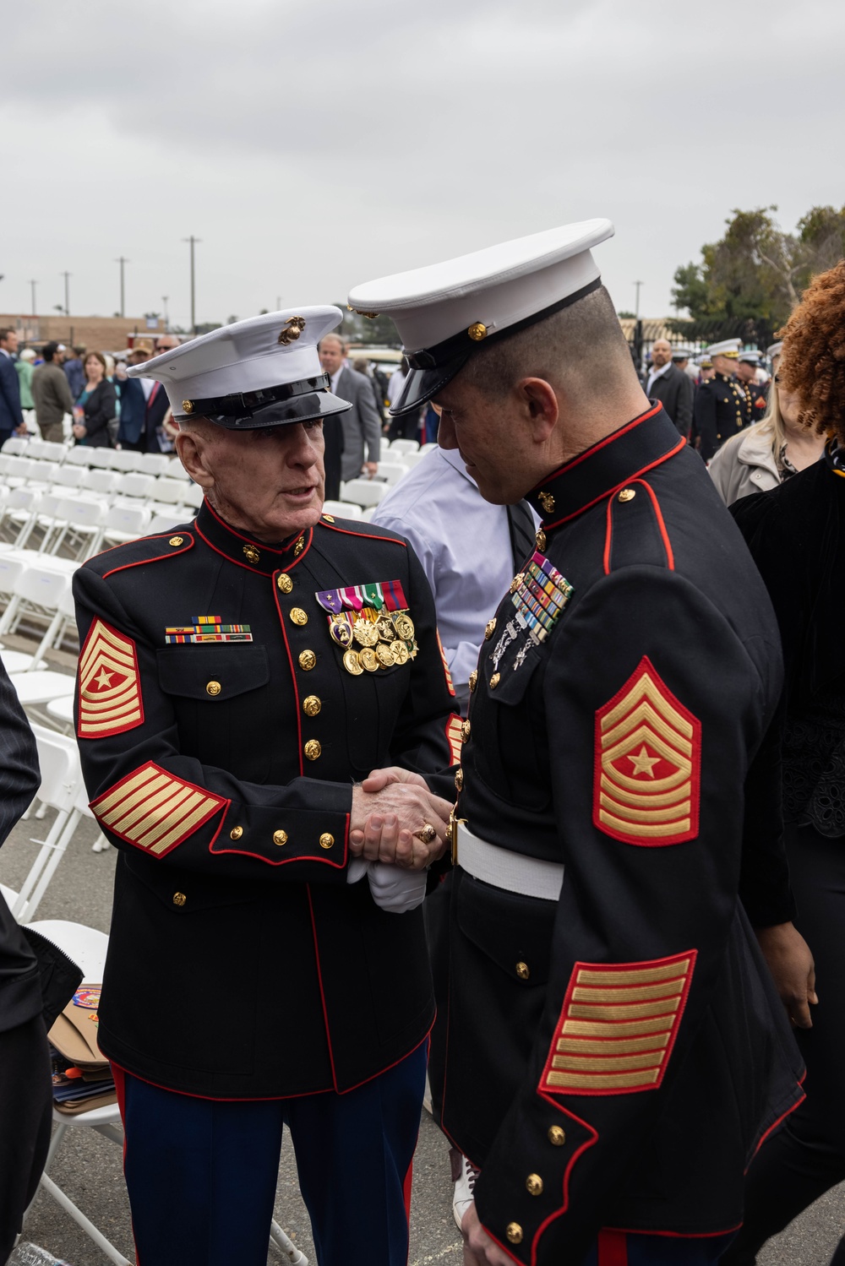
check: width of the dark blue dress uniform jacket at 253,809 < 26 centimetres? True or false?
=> False.
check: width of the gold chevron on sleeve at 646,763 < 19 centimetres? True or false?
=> True.
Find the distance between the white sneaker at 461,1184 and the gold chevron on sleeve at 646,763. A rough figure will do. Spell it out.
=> One hundred forty-eight centimetres.
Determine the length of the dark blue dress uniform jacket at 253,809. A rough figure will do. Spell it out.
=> Seventy-six centimetres.
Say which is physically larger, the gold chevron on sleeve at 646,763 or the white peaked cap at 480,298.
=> The white peaked cap.
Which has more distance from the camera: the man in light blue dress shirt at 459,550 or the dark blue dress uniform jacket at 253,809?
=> The man in light blue dress shirt.
